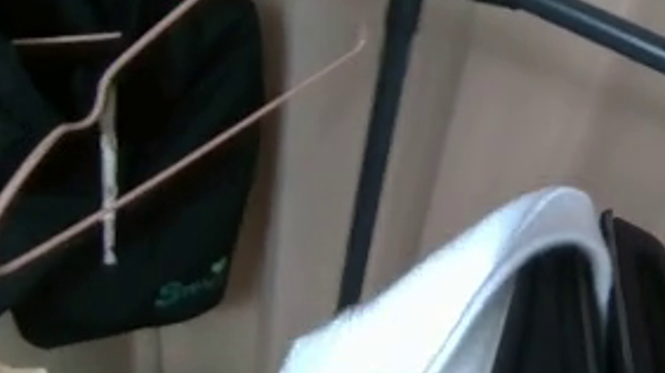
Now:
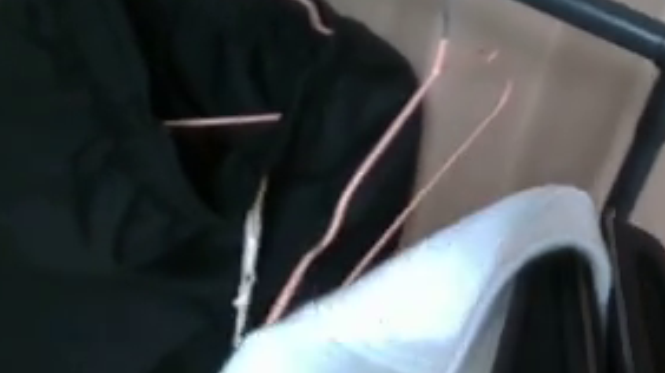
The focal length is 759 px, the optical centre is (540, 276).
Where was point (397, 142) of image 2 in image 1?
[240, 63]
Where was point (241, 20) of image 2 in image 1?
out of view
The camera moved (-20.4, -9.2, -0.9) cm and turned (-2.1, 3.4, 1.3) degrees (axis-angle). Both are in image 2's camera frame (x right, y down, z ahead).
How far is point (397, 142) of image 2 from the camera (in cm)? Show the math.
Match in image 1: (240, 63)
Lens distortion: small
Corrected for the turn = (240, 63) rotated by (2.1, -3.4, -1.3) degrees = (178, 34)
Disparity in x = 178 - 397 = -219 px
Pixels from centre = 178 - 540 = -362 px
Depth = (focal length * move right - pixels from centre * move ahead) / disparity = (759 * (-20.4) - (-362) * (-0.9)) / (-219) = (-15483.6 - 325.8) / (-219) = -15809.4 / (-219) = 72.2 cm
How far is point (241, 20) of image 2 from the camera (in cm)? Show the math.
Match in image 1: out of view, so can't triangulate
Depth ~ 63.1 cm
